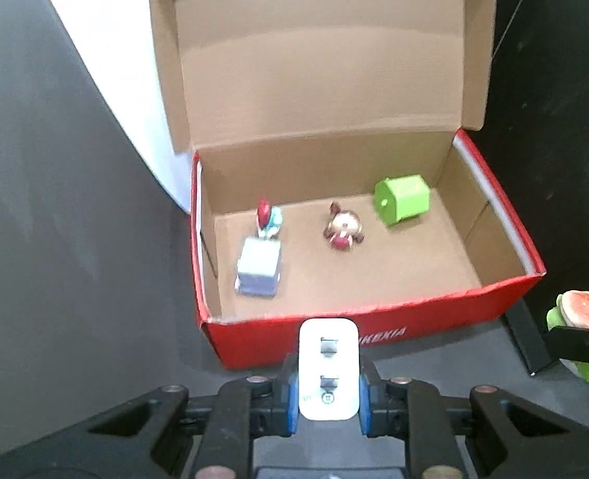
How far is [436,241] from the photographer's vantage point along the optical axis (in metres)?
0.44

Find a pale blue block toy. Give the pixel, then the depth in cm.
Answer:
[258, 269], 39.8 cm

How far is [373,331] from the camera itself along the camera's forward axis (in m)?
0.32

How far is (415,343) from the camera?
35.5 cm

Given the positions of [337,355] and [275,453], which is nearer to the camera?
[337,355]

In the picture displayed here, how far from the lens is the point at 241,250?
0.45 m

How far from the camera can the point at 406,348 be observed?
1.159 ft

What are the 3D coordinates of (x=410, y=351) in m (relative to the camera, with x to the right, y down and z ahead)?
(0.109, 0.105, 0.350)

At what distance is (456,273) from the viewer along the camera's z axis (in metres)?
0.40

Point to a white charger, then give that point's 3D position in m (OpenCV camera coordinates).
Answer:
(328, 370), at (0.011, 0.042, 0.120)

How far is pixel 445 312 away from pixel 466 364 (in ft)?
0.22

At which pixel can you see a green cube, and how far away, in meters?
(402, 199), 0.447 meters

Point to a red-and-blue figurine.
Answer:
(268, 220)

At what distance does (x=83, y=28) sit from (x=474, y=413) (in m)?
0.39

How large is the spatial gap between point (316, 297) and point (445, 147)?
0.24m

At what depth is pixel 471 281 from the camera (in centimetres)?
39.2

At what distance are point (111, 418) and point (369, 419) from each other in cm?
6.6

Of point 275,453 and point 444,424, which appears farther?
point 275,453

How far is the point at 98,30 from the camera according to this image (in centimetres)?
29.4

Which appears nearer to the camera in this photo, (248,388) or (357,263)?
(248,388)

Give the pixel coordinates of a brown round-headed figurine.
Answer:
[343,231]

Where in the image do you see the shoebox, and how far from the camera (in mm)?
(436, 308), 294 mm

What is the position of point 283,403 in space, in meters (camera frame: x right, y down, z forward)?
(-0.003, 0.043, 0.098)
